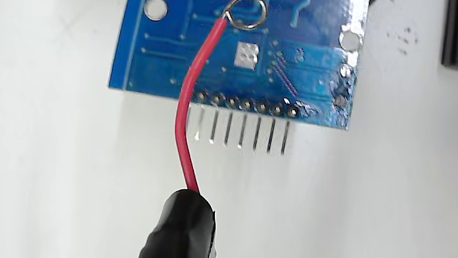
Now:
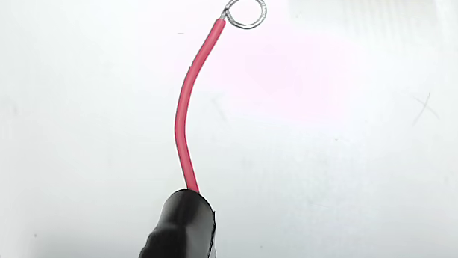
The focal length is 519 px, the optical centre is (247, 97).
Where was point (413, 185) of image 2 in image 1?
out of view
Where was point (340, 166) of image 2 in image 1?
out of view
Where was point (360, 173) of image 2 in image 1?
out of view
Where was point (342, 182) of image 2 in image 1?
out of view
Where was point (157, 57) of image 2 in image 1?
[9, 181]
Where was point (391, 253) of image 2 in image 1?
out of view
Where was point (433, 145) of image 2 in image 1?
out of view
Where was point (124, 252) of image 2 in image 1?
out of view
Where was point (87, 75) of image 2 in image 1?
out of view
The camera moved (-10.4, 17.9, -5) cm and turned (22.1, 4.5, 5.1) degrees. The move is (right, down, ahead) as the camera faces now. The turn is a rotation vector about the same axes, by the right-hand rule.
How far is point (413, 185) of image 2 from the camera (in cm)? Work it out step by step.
In image 1: out of view, so can't triangulate
Depth ~ 23.7 cm
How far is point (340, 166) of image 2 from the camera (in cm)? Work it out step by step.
In image 1: out of view, so can't triangulate
Depth ~ 24.2 cm
